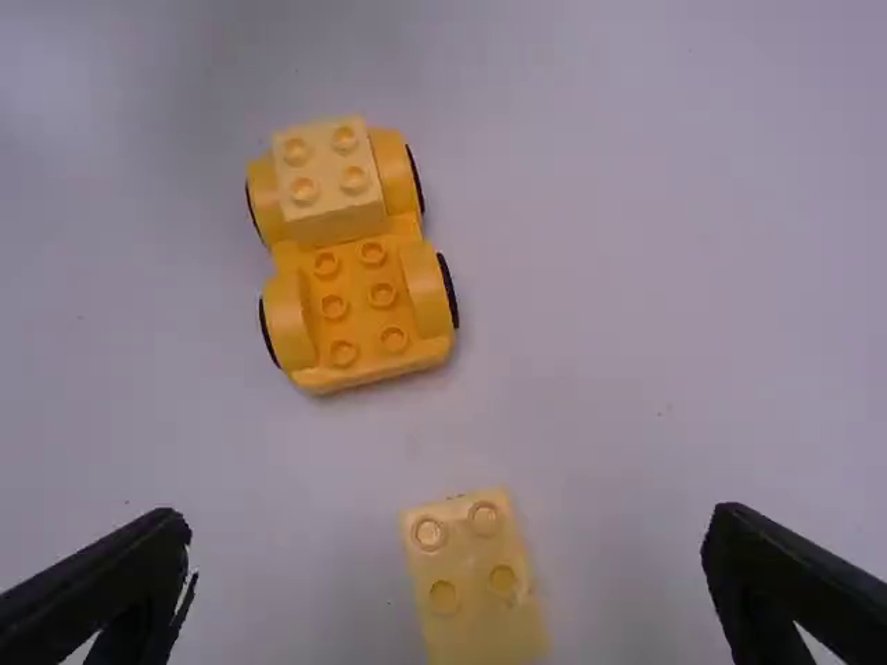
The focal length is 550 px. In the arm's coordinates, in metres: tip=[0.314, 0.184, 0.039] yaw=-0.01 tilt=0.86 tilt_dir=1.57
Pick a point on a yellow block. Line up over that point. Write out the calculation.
Yellow block: pixel (329, 179)
Spot straight below the gripper: (452, 551)
Offset right in the image ~ -0.039 m
Offset up in the image ~ 0.111 m
Image right, in the arm's axes = (cos(yaw), sin(yaw)) = (cos(-0.01), sin(-0.01)) = (1.000, -0.010)
Image up, in the arm's axes = (-sin(yaw), cos(yaw)) = (0.010, 1.000)
Move = offset right * image right + offset up * image up = -0.039 * (1.000, -0.010) + 0.111 * (0.010, 1.000) = (-0.038, 0.111) m
New position = tip + move = (0.314, 0.184) + (-0.038, 0.111) = (0.276, 0.295) m
Distance to move = sqrt((-0.038)**2 + 0.111**2) = 0.117 m
Lined up before the move (within 0.02 m)? 0.117 >= 0.02, so no
